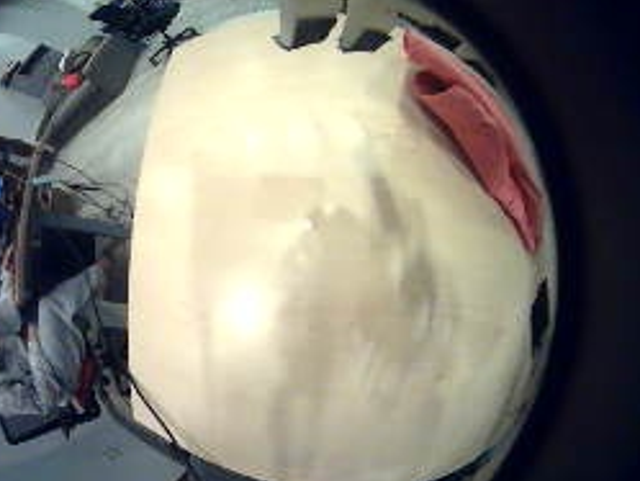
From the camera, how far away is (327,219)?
189 millimetres

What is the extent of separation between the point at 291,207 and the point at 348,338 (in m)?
0.13

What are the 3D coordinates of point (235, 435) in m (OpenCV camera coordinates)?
(-0.066, 0.229, 0.144)

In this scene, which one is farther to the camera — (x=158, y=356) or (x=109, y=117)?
(x=109, y=117)

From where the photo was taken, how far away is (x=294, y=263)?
7.11 inches

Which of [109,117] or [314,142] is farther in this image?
[109,117]

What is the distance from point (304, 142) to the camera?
20.2 cm

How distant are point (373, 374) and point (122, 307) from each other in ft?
3.66

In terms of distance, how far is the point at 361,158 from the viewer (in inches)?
7.92

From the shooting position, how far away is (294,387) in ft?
0.53

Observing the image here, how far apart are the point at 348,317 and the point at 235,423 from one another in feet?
0.57

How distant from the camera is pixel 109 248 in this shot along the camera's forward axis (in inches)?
31.26

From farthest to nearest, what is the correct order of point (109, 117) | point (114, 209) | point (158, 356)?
point (109, 117) → point (114, 209) → point (158, 356)

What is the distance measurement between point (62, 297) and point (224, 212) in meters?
0.89

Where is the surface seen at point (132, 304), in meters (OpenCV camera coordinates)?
(-0.240, 0.084, 0.160)

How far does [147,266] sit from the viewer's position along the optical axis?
17.1 centimetres

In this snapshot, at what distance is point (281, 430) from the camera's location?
15.1 cm

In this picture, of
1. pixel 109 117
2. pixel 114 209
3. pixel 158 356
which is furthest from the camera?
pixel 109 117

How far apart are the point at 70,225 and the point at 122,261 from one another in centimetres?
53.0

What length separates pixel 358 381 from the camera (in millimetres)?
167

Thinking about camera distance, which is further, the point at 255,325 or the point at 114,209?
the point at 114,209

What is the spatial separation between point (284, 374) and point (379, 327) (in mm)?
98

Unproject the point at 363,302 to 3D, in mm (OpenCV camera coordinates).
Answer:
(41, 52, 179)
